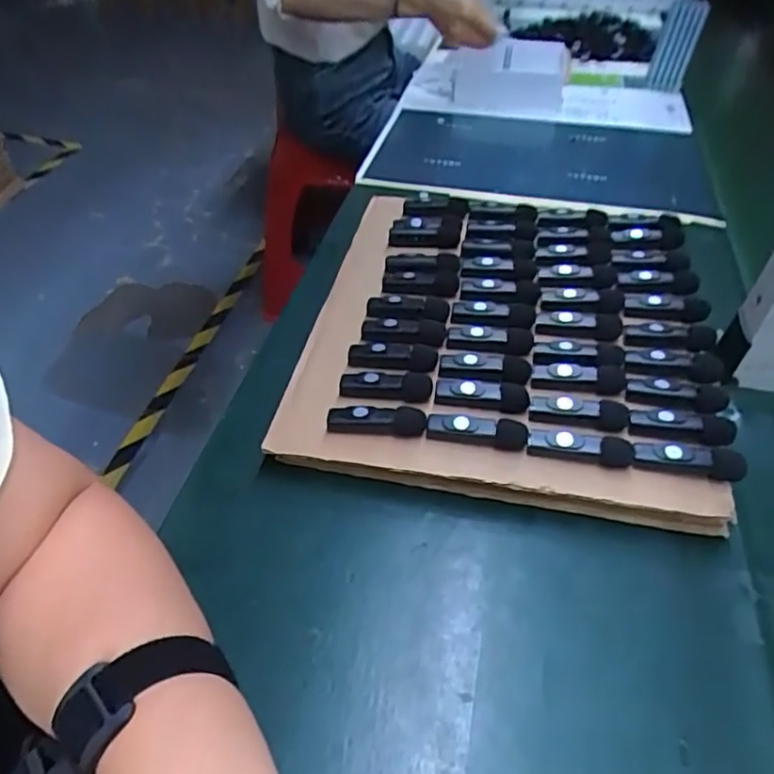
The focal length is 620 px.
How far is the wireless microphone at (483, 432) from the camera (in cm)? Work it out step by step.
Edge pixels: (427, 422), (528, 438)
Actual size across the line of sight ≈ 6.6 cm
Apparent size = √((528 - 427)² + (438 - 422)²) = 102 px
Distance = focal length × actual size / apparent size = 620 × 6.6 / 102 = 40.1 cm
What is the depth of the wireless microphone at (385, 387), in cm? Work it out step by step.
Edge pixels: (340, 382), (432, 389)
Actual size across the line of sight ≈ 6.5 cm
Apparent size = √((432 - 340)² + (389 - 382)²) = 92 px
Distance = focal length × actual size / apparent size = 620 × 6.5 / 92 = 43.8 cm
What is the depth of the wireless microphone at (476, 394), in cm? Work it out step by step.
Edge pixels: (435, 389), (529, 400)
Actual size across the line of sight ≈ 6.6 cm
Apparent size = √((529 - 435)² + (400 - 389)²) = 95 px
Distance = focal length × actual size / apparent size = 620 × 6.6 / 95 = 43.1 cm
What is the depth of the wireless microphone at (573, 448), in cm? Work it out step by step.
Edge pixels: (527, 440), (634, 454)
Actual size across the line of sight ≈ 6.8 cm
Apparent size = √((634 - 527)² + (454 - 440)²) = 108 px
Distance = focal length × actual size / apparent size = 620 × 6.8 / 108 = 39.0 cm
